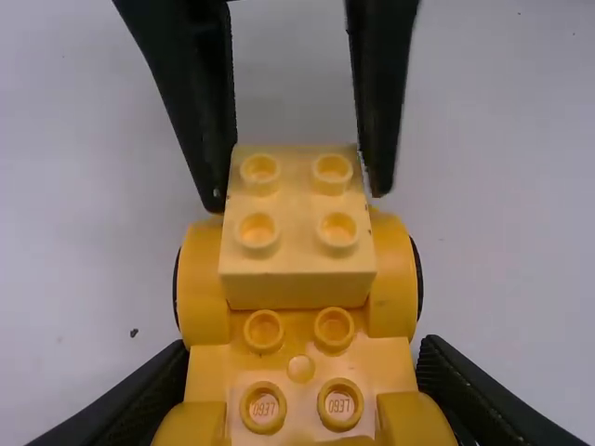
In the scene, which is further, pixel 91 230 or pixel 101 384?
pixel 91 230

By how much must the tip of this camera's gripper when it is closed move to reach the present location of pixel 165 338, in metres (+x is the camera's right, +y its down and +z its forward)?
(-0.042, -0.002, 0.011)

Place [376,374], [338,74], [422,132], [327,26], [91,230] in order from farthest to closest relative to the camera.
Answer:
[327,26] → [338,74] → [422,132] → [91,230] → [376,374]

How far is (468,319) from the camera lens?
0.358 ft

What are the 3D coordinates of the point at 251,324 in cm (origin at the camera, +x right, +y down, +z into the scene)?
(-1.2, 2.2, 8.2)

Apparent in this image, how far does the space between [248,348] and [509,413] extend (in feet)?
0.172

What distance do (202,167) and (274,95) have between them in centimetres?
9.8

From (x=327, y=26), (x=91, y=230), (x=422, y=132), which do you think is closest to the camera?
(x=91, y=230)

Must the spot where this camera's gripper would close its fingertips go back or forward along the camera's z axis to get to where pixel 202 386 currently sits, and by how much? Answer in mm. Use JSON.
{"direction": "back", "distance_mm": 18}

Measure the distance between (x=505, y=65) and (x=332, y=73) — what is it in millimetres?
87

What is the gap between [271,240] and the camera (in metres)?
0.074

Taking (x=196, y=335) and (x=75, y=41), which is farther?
(x=75, y=41)

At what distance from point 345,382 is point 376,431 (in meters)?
0.011

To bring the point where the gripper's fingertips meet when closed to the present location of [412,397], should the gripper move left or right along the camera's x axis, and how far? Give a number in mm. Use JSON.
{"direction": "right", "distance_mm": 21}

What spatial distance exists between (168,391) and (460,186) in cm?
11.9

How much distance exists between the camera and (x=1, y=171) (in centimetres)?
14.1

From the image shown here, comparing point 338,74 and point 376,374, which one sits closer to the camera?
point 376,374

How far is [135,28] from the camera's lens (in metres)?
0.070

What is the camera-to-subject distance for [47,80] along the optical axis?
6.80 inches

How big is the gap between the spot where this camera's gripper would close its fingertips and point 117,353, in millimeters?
55

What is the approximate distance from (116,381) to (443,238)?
110 millimetres

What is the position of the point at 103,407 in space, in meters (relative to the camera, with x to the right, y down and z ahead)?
(-0.036, 0.032, 0.063)

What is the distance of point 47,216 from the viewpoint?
0.423 ft

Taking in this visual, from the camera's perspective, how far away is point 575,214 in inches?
5.14

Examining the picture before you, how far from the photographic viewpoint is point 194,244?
0.284 feet

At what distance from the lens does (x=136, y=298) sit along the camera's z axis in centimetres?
11.2

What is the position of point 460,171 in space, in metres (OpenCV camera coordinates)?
(0.061, -0.022, 0.141)
